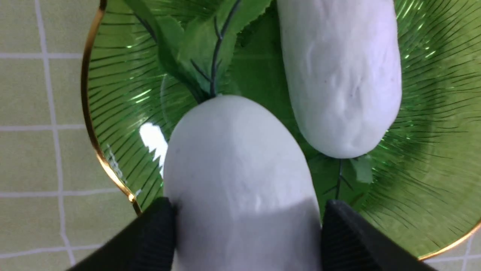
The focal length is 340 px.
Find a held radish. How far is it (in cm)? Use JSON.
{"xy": [240, 169], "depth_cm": 10.1}
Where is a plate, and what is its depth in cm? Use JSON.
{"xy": [432, 150], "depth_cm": 23.1}
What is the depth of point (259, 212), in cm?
9.8
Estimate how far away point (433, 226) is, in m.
0.216
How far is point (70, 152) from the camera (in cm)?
20.2
